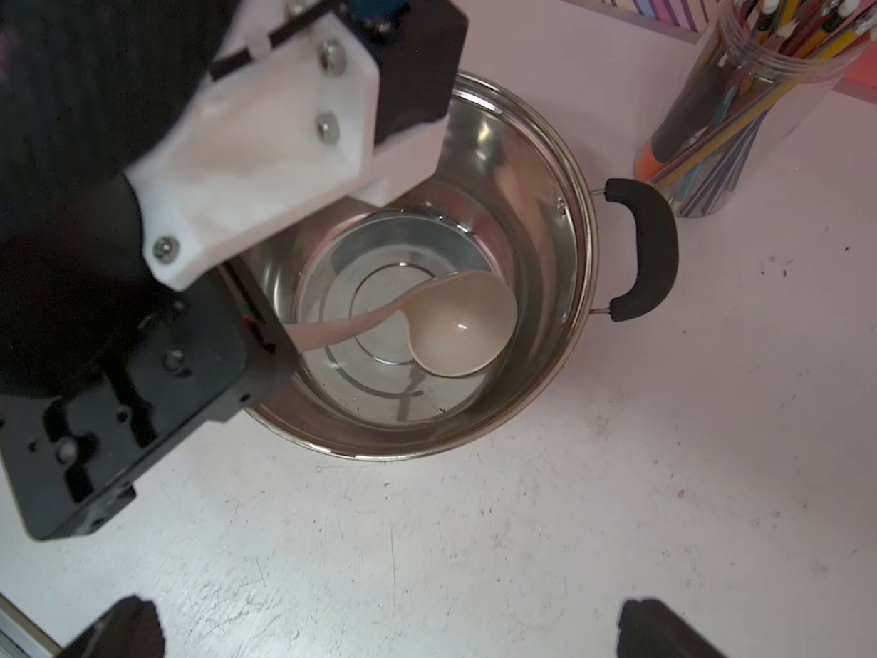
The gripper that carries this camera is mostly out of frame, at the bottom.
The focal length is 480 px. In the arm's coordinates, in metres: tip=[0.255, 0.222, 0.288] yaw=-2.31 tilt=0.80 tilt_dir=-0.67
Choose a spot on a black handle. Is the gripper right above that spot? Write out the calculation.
Black handle: pixel (656, 226)
Going straight down, the gripper lands at: (428, 560)
Gap right in the picture ≈ 0.141 m
Gap up in the picture ≈ 0.179 m
Picture right, in the arm's axes = (cos(yaw), sin(yaw)) = (cos(-2.31), sin(-2.31)) = (-0.674, -0.739)
Picture up, in the arm's axes = (-sin(yaw), cos(yaw)) = (0.739, -0.674)
Move = gap right × picture right + gap up × picture up = 0.141 × (-0.674, -0.739) + 0.179 × (0.739, -0.674) = (0.037, -0.225) m
New position = tip + move = (0.255, 0.222) + (0.037, -0.225) = (0.292, -0.003) m
Length of the move = √(0.037² + (-0.225)²) = 0.228 m
Lined up (within 0.02 m)? 0.228 ≥ 0.02, so no
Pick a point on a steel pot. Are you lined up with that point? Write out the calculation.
Steel pot: pixel (499, 214)
Going straight down, the gripper lands at: (428, 560)
Gap right in the picture ≈ 0.062 m
Gap up in the picture ≈ 0.243 m
Picture right, in the arm's axes = (cos(yaw), sin(yaw)) = (cos(-2.31), sin(-2.31)) = (-0.674, -0.739)
Picture up, in the arm's axes = (-sin(yaw), cos(yaw)) = (0.739, -0.674)
Move = gap right × picture right + gap up × picture up = 0.062 × (-0.674, -0.739) + 0.243 × (0.739, -0.674) = (0.138, -0.210) m
New position = tip + move = (0.255, 0.222) + (0.138, -0.210) = (0.393, 0.012) m
Length of the move = √(0.138² + (-0.210)²) = 0.251 m
Lined up (within 0.02 m)? 0.251 ≥ 0.02, so no
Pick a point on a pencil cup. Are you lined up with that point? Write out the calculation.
Pencil cup: pixel (746, 95)
Going straight down, the gripper lands at: (428, 560)
Gap right in the picture ≈ 0.213 m
Gap up in the picture ≈ 0.269 m
Picture right, in the arm's axes = (cos(yaw), sin(yaw)) = (cos(-2.31), sin(-2.31)) = (-0.674, -0.739)
Picture up, in the arm's axes = (-sin(yaw), cos(yaw)) = (0.739, -0.674)
Move = gap right × picture right + gap up × picture up = 0.213 × (-0.674, -0.739) + 0.269 × (0.739, -0.674) = (0.055, -0.339) m
New position = tip + move = (0.255, 0.222) + (0.055, -0.339) = (0.310, -0.117) m
Length of the move = √(0.055² + (-0.339)²) = 0.343 m
Lined up (within 0.02 m)? 0.343 ≥ 0.02, so no
